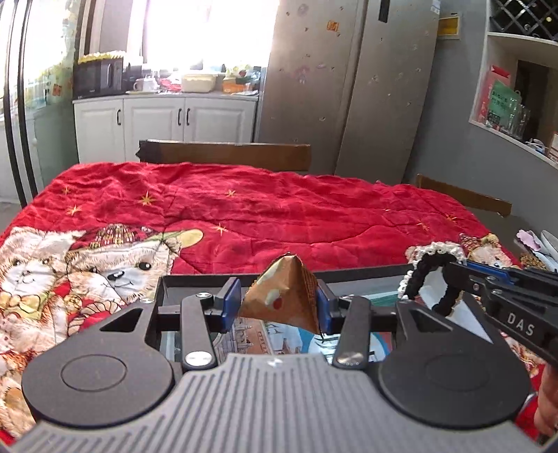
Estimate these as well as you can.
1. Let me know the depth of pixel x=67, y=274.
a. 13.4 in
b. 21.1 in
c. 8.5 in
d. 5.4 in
c. 8.5 in
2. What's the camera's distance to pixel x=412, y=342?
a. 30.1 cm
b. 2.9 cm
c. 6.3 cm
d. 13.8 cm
c. 6.3 cm
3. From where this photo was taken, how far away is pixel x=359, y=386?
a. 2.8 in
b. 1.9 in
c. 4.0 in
b. 1.9 in
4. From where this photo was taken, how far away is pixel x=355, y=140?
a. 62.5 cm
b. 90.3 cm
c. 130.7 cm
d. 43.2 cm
c. 130.7 cm
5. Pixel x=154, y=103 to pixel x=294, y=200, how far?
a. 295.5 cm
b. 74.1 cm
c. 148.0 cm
c. 148.0 cm
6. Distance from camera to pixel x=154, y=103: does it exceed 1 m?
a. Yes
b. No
a. Yes
